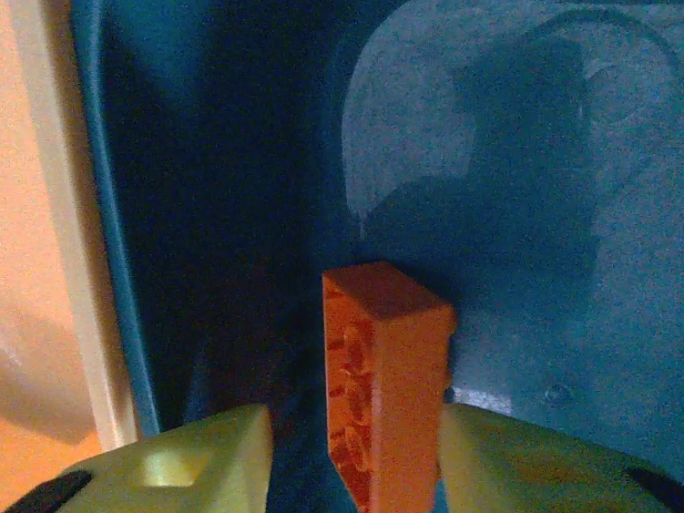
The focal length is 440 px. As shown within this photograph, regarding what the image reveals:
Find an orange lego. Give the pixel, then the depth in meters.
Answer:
(389, 370), 0.096 meters

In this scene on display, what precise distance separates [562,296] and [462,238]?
0.029 metres

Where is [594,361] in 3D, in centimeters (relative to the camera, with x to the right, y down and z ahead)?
(6.6, 2.7, 11.0)

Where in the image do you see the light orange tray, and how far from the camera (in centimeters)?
(20, 270), 17.8 centimeters

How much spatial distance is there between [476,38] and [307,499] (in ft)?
0.444

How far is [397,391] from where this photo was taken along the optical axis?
0.099 meters

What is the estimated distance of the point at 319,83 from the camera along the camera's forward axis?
0.348ft

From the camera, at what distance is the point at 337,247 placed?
124 millimetres

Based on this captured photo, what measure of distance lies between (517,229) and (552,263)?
12 millimetres

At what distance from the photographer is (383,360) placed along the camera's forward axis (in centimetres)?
9.4

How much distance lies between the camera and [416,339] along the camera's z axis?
96mm

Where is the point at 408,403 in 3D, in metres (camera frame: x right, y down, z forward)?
(0.016, 0.035, 0.102)

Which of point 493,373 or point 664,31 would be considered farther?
point 493,373

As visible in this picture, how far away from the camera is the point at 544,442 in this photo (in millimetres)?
70

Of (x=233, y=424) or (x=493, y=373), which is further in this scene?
(x=493, y=373)

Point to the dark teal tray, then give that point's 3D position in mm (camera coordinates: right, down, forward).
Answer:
[547,192], at (49, -15, 102)

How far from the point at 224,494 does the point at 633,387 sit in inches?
4.07

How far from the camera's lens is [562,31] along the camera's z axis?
0.090m

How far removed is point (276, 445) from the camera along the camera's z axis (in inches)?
4.53

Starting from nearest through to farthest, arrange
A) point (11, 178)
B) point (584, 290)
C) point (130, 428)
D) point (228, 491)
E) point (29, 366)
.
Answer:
point (228, 491) < point (130, 428) < point (584, 290) < point (11, 178) < point (29, 366)
